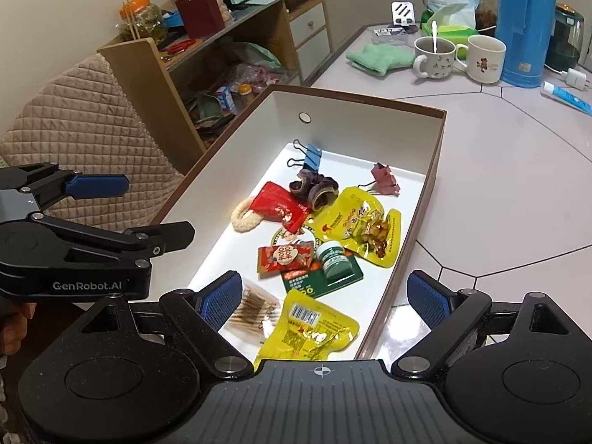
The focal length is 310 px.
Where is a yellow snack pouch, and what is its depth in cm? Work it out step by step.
Position in the image: (354, 220)
Edge pixels: (348, 248), (371, 194)
Span in pixels = sqrt((371 - 348)**2 + (248 - 194)**2) = 59 px
True span ~ 7.3 cm
Distance from the camera = focal length * true span / span in pixels = 310 * 7.3 / 59 = 38.4 cm
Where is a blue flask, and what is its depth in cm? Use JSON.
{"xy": [516, 22], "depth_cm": 44.5}
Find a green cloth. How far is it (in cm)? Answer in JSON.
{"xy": [377, 60], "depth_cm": 59.9}
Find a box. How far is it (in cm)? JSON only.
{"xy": [358, 132], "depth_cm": 41.9}
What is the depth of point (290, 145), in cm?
50.0
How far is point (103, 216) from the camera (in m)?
0.78
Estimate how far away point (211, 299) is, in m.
0.11
